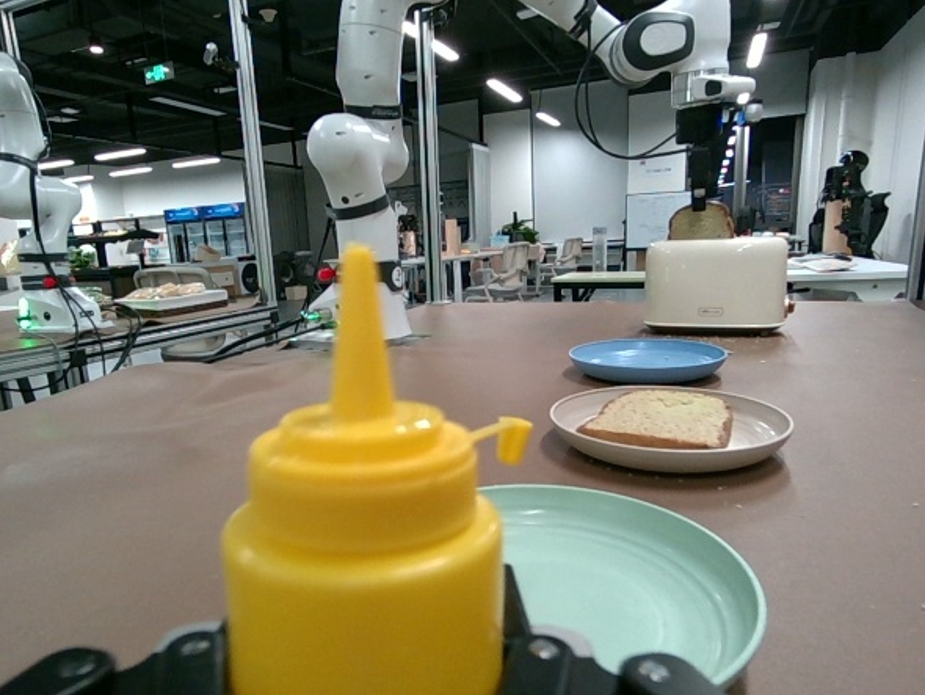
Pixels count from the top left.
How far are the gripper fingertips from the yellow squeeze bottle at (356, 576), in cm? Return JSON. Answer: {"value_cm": 7.9}
